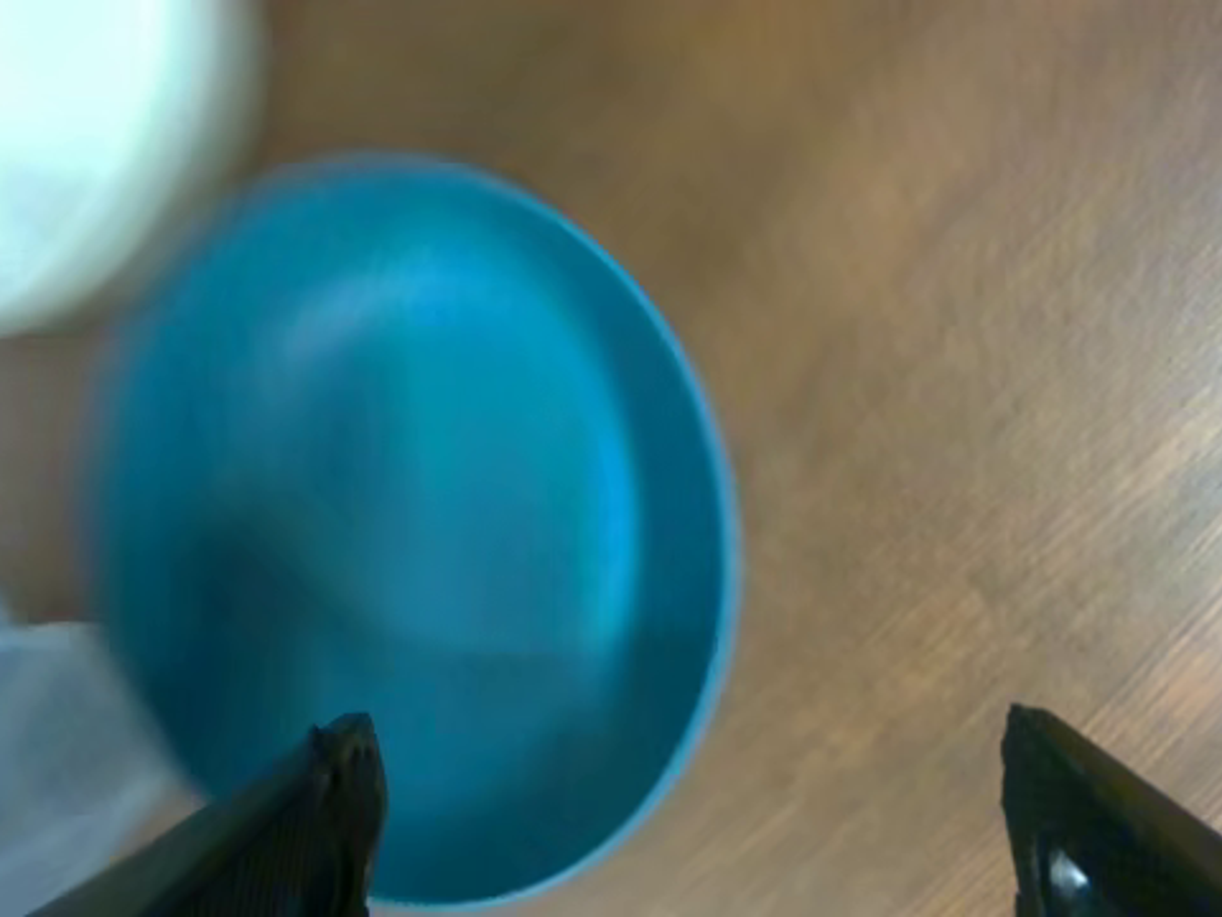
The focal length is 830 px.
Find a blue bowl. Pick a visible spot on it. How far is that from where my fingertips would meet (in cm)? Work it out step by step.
Where the fingertips would meet: pixel (670, 758), depth: about 9.5 cm
Blue bowl: pixel (416, 520), depth: about 26.6 cm
Forward = object depth - fingertip depth = 26.6 - 9.5 = 17.1 cm
Right of the fingertips: about -8.2 cm
Down from the fingertips: about -1.4 cm
Straight-line distance = sqrt(forward^2 + right^2 + down^2) = sqrt(17.1^2 + (-8.2)^2 + (-1.4)^2) = 19.0 cm
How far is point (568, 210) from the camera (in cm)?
25.1
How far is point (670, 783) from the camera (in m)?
0.229
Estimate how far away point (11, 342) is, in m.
0.317
